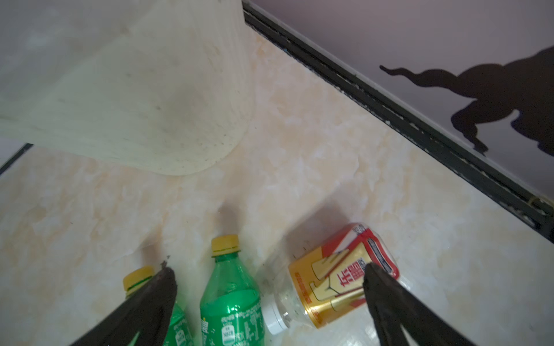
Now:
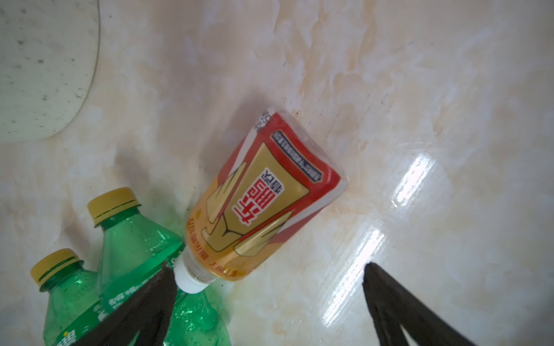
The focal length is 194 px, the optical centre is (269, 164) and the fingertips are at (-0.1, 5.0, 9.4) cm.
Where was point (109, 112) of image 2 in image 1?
[229, 176]
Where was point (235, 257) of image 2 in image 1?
[329, 308]
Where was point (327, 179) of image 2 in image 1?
[394, 273]
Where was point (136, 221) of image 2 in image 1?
[237, 262]
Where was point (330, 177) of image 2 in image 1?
[396, 273]
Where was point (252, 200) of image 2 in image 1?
[349, 273]
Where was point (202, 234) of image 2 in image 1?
[310, 285]
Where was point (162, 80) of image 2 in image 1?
[275, 172]
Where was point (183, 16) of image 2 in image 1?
[301, 146]
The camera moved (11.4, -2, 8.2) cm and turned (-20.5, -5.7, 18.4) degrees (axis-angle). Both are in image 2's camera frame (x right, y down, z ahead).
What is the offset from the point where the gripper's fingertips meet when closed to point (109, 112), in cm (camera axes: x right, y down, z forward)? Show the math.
Same point in image 1: (229, 176)
Lens distortion: small
Corrected for the turn = (229, 176) rotated by (20.5, 5.7, -18.4) degrees = (242, 116)
Disparity in x = 242 - 109 = 133 px
Pixels from centre = 242 - 269 = -27 px
Depth = (focal length * move right - pixels from centre * move ahead) / disparity = (194 * 11.4 - (-27) * 8.2) / 133 = (2211.6 - (-221.4)) / 133 = 2433 / 133 = 18.3 cm
Right of the camera ~ -15.0 cm
Down from the camera ~ -4.6 cm
Offset = (right, down, depth) - fingertips = (-15.0, -4.6, 18.3) - (-0.1, 5.0, 9.4) = (-14.9, -9.6, 8.9) cm
If I closed now, would that point be between the fingertips? no
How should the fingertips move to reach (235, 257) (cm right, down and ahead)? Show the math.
Same point in image 1: (329, 308)
Lens distortion: small
Corrected for the turn = (329, 308) rotated by (20.5, 5.7, -18.4) degrees = (368, 200)
Disparity in x = 368 - 235 = 133 px
Pixels from centre = 368 - 269 = 99 px
Depth = (focal length * move right - pixels from centre * move ahead) / disparity = (194 * 11.4 - 99 * 8.2) / 133 = (2211.6 - 811.8) / 133 = 1399.8 / 133 = 10.5 cm
Right of the camera ~ -1.8 cm
Down from the camera ~ 4.7 cm
Offset = (right, down, depth) - fingertips = (-1.8, 4.7, 10.5) - (-0.1, 5.0, 9.4) = (-1.7, -0.3, 1.1) cm
If I closed now, would that point be between the fingertips? maybe
